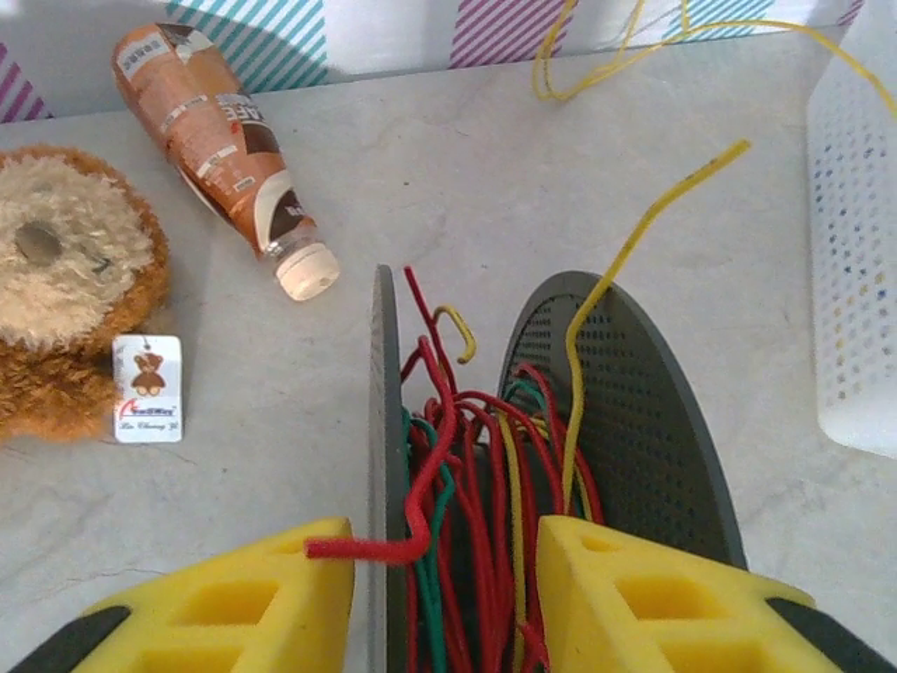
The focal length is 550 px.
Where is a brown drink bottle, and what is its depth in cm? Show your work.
Position in the image: (212, 128)
Opposite edges: (139, 29), (320, 292)
Size in pixels = √((320 - 139)² + (292 - 29)²) = 319 px
Real size ≈ 16.7 cm
Depth = focal length · real size / size in pixels = 550 · 16.7 / 319 = 28.8 cm
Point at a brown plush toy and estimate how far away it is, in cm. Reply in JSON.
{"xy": [63, 281], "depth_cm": 22.3}
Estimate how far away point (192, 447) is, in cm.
28.1
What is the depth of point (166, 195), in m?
0.328
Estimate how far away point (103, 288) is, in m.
0.240
